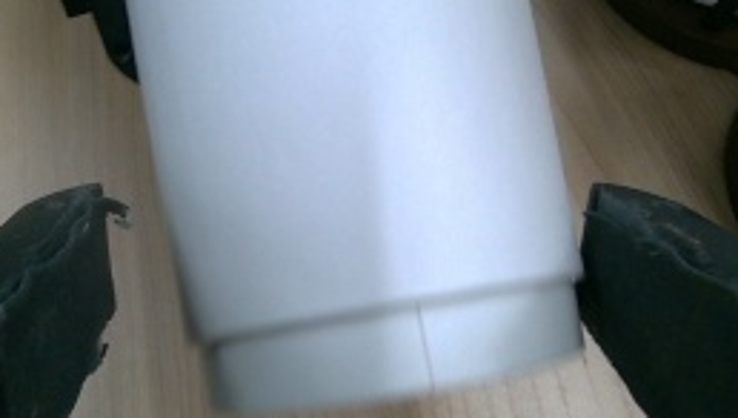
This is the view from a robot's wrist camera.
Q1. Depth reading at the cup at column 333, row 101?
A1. About 3.2 inches from the camera.

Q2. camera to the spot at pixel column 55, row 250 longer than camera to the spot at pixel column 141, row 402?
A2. No.

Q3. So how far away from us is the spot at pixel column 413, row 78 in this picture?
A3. The camera is 3.1 inches from the spot at pixel column 413, row 78.

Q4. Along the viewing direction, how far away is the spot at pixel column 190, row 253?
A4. 3.8 inches from the camera.

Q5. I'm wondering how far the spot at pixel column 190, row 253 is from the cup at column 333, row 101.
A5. It's about 1.4 inches.

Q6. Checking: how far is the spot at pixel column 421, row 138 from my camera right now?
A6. Somewhere near 3.2 inches.

